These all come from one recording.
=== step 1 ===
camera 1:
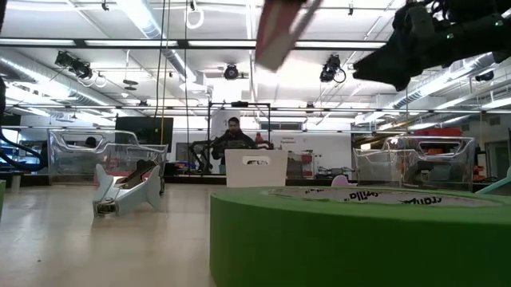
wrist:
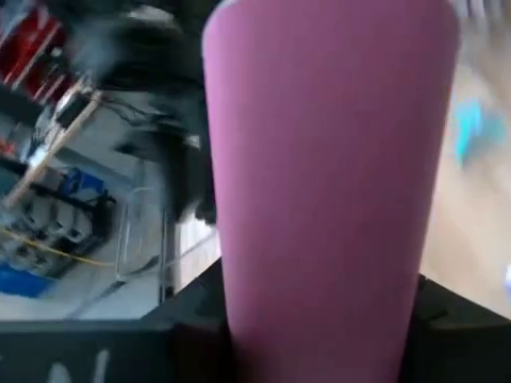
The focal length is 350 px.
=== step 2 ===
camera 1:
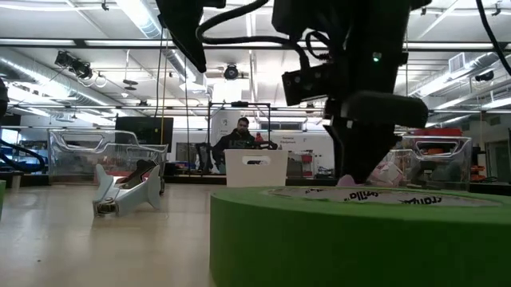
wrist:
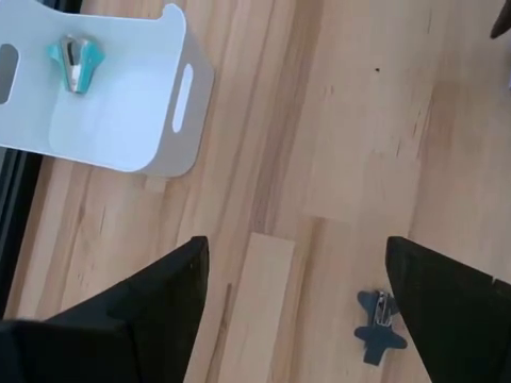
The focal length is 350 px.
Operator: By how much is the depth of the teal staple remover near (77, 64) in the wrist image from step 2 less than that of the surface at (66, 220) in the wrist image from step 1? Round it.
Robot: 8 ft.
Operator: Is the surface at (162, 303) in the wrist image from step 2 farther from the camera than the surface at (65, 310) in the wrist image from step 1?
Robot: Nope.
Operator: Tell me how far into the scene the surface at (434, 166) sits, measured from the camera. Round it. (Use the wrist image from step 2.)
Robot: 1 ft.
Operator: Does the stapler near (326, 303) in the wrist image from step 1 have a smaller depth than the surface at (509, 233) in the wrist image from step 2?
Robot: Yep.
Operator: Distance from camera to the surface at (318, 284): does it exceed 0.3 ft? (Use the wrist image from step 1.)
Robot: Nope.
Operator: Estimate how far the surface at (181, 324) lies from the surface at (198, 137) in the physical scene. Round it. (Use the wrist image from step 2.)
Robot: 1 ft.
